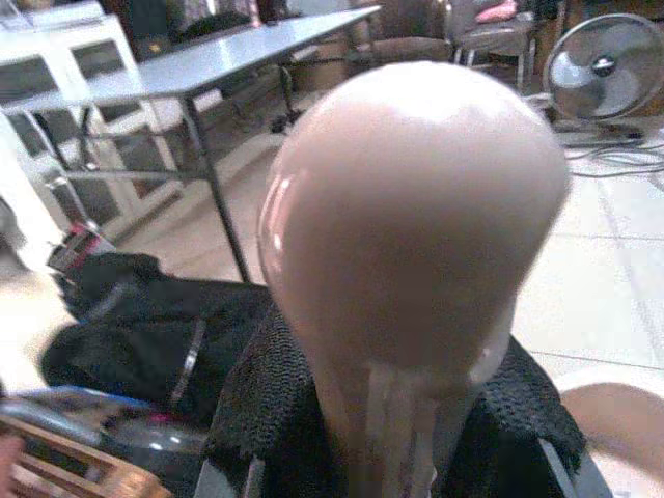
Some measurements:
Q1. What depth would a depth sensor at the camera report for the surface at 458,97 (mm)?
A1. The image puts the surface at 458,97 at a depth of 63 millimetres.

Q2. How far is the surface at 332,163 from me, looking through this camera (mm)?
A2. In camera coordinates, the surface at 332,163 has a depth of 62 millimetres.

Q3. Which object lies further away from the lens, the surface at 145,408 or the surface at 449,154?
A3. Between the surface at 145,408 and the surface at 449,154, the greater distance from the camera belongs to the surface at 145,408.

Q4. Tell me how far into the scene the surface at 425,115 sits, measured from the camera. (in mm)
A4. In camera coordinates, the surface at 425,115 has a depth of 61 millimetres.

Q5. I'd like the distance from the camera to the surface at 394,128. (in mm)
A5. The surface at 394,128 is at a depth of 61 millimetres.

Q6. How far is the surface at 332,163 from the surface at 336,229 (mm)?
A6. The surface at 332,163 and the surface at 336,229 are 10 millimetres apart.

